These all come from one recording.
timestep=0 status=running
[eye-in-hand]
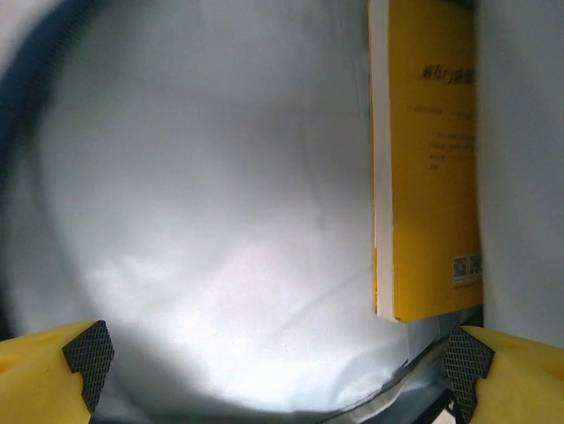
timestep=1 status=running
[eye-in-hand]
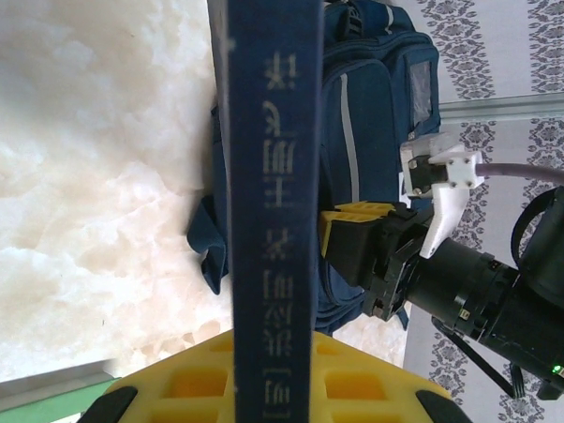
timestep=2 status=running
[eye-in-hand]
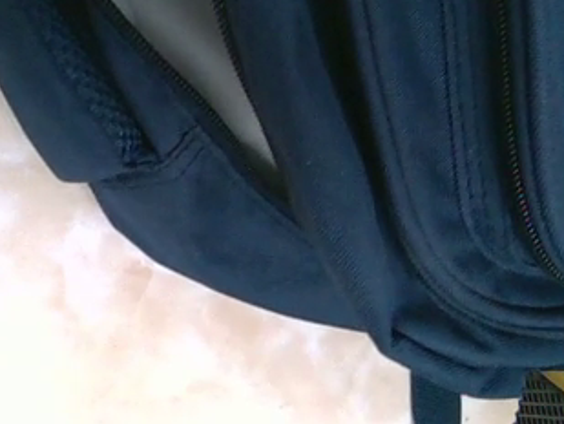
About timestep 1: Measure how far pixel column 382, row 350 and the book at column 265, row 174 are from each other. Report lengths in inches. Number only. 26.8
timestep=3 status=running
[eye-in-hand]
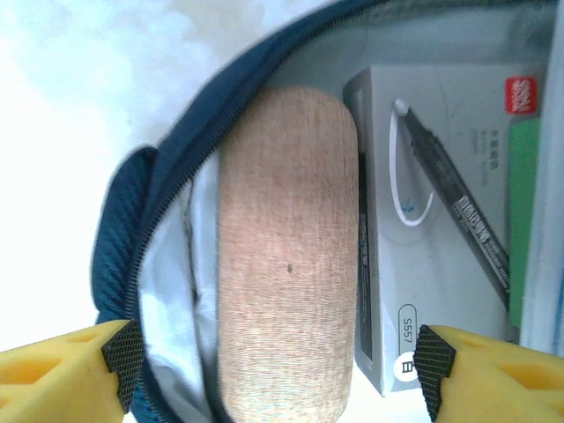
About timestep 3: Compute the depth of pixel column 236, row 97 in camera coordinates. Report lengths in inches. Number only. 5.4
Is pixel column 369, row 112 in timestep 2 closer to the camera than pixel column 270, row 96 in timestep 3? no
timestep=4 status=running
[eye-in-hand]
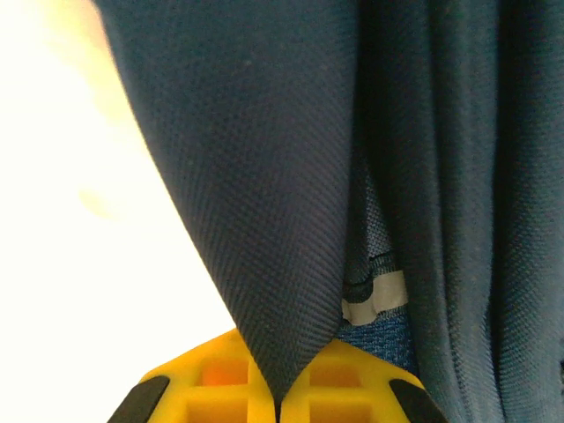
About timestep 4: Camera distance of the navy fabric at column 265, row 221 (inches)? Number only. 2.5
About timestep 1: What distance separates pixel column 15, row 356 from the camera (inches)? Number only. 7.4
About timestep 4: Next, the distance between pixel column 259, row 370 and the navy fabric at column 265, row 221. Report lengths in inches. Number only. 1.1
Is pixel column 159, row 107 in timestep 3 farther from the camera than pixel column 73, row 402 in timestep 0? yes
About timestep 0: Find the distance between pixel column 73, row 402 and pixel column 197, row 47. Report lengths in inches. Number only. 7.5
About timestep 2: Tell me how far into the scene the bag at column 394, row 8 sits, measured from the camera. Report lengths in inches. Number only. 6.7
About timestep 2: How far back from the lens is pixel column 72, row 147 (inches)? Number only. 7.8
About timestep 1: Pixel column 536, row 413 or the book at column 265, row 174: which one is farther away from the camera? pixel column 536, row 413
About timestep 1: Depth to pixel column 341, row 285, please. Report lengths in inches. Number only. 13.8
